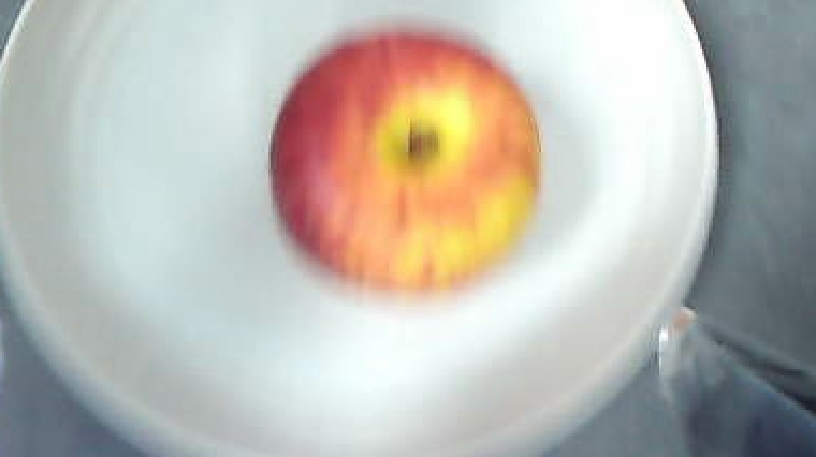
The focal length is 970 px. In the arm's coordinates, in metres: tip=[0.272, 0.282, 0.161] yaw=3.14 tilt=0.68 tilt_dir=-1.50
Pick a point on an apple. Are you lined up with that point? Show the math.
Apple: pixel (402, 136)
Going straight down, the gripper lands at: (359, 396)
Offset right in the image ≈ 0.012 m
Offset up in the image ≈ 0.055 m
Image right, in the arm's axes = (cos(yaw), sin(yaw)) = (cos(3.14), sin(3.14)) = (-1.000, 0.002)
Image up, in the arm's axes = (-sin(yaw), cos(yaw)) = (-0.002, -1.000)
Move = offset right × image right + offset up × image up = 0.012 × (-1.000, 0.002) + 0.055 × (-0.002, -1.000) = (-0.012, -0.055) m
Target = tip + move = (0.272, 0.282) + (-0.012, -0.055) = (0.260, 0.227) m
Length of the move = √((-0.012)² + (-0.055)²) = 0.056 m
Lined up (within 0.02 m)? 0.056 ≥ 0.02, so no
